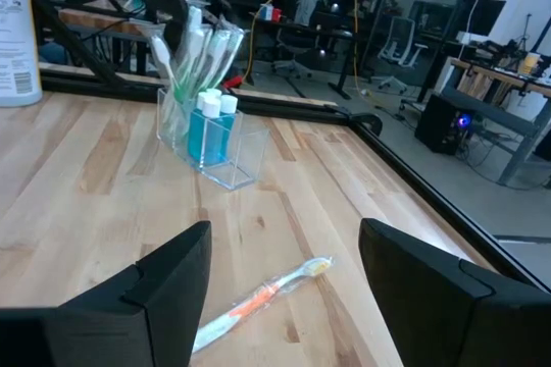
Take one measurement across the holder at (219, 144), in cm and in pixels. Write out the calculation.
Actual span ≈ 17.0 cm
Opposite edges: (157, 128), (262, 158)
Span in pixels = sqrt((262 - 157)^2 + (158 - 128)^2) = 109 px
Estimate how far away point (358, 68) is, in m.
5.129
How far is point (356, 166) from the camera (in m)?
0.577
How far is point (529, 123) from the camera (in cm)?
265.4
